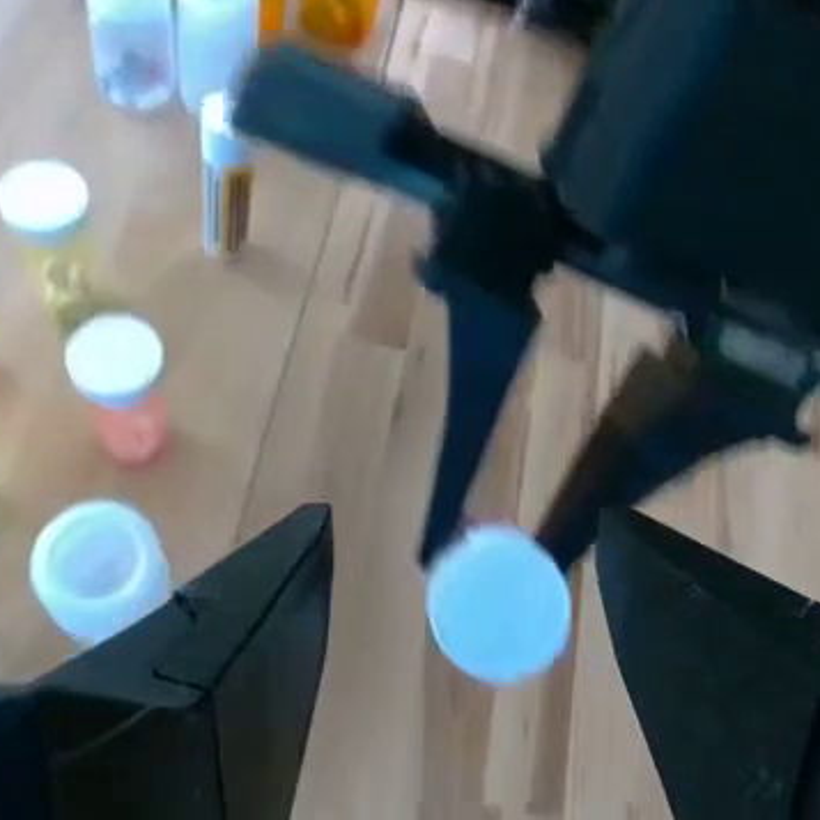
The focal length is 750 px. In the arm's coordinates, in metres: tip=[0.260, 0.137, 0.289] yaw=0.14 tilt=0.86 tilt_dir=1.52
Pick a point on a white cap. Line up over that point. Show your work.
White cap: pixel (97, 559)
Where the gripper would land: (346, 692)
Error right in the picture ≈ -0.072 m
Error up in the picture ≈ 0.022 m
Picture right, in the arm's axes = (cos(yaw), sin(yaw)) = (cos(0.14), sin(0.14)) = (0.990, 0.140)
Picture up, in the arm's axes = (-sin(yaw), cos(yaw)) = (-0.140, 0.990)
Move = error right × picture right + error up × picture up = -0.072 × (0.990, 0.140) + 0.022 × (-0.140, 0.990) = (-0.074, 0.012) m
Target = tip + move = (0.260, 0.137) + (-0.074, 0.012) = (0.186, 0.149) m
Distance to move = √((-0.074)² + 0.012²) = 0.075 m
Lined up before moving (within 0.02 m)? 0.075 ≥ 0.02, so no
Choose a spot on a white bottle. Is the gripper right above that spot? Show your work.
White bottle: pixel (134, 58)
Where the gripper would land: (346, 692)
Error right in the picture ≈ -0.104 m
Error up in the picture ≈ 0.247 m
Picture right, in the arm's axes = (cos(yaw), sin(yaw)) = (cos(0.14), sin(0.14)) = (0.990, 0.140)
Picture up, in the arm's axes = (-sin(yaw), cos(yaw)) = (-0.140, 0.990)
Move = error right × picture right + error up × picture up = -0.104 × (0.990, 0.140) + 0.247 × (-0.140, 0.990) = (-0.138, 0.230) m
Target = tip + move = (0.260, 0.137) + (-0.138, 0.230) = (0.122, 0.367) m
Distance to move = √((-0.138)² + 0.230²) = 0.268 m
Lined up (within 0.02 m)? 0.268 ≥ 0.02, so no
